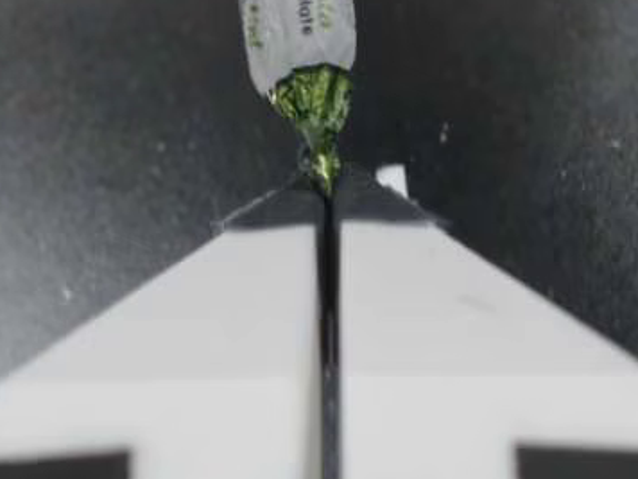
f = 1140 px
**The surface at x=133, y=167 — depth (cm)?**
Roughly 39 cm from the viewpoint.

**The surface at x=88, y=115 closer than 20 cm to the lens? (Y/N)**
N

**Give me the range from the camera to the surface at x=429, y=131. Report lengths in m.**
0.38 m.

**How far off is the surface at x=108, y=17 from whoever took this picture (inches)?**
It's 16 in away.

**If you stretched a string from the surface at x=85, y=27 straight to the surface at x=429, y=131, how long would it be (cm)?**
That's roughly 13 cm.

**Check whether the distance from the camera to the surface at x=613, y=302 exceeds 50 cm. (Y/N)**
N

